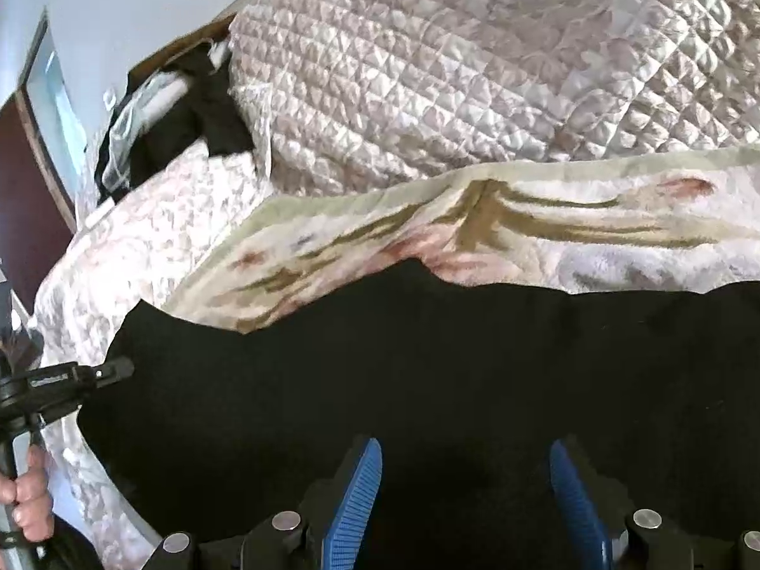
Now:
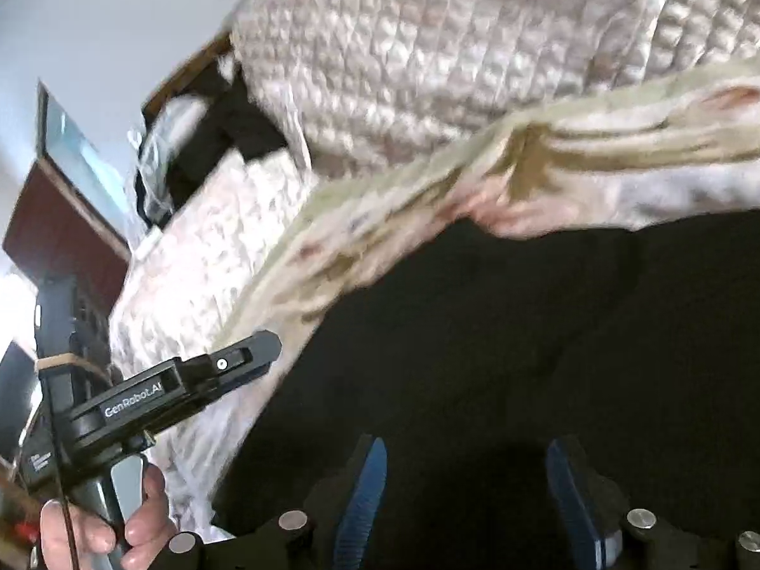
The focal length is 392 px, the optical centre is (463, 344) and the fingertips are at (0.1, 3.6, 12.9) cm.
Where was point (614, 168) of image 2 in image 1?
[559, 235]
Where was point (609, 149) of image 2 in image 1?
[558, 216]
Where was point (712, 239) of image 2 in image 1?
[643, 311]
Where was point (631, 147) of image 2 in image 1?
[579, 219]
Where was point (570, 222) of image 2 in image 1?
[511, 278]
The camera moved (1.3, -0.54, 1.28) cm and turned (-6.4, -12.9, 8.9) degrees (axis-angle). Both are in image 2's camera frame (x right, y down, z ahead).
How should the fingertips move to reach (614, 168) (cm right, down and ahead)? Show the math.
Match in image 1: (559, 235)
Lens distortion: too large to triangulate
Estimated depth ≈ 24.3 cm
Right of the camera ≈ 10.8 cm
Down from the camera ≈ -12.6 cm
Offset = (right, down, depth) − fingertips = (10.8, -12.6, 24.3) − (0.1, 3.6, 12.9) = (10.7, -16.2, 11.4) cm
Would closing now pinch that exact spot? no
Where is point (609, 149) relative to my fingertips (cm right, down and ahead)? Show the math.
Match in image 1: (558, 216)
Lens distortion: too large to triangulate
Estimated depth ≈ 26.5 cm
Right of the camera ≈ 11.5 cm
Down from the camera ≈ -15.4 cm
Offset = (right, down, depth) − fingertips = (11.5, -15.4, 26.5) − (0.1, 3.6, 12.9) = (11.4, -19.0, 13.6) cm
Would closing now pinch that exact spot? no
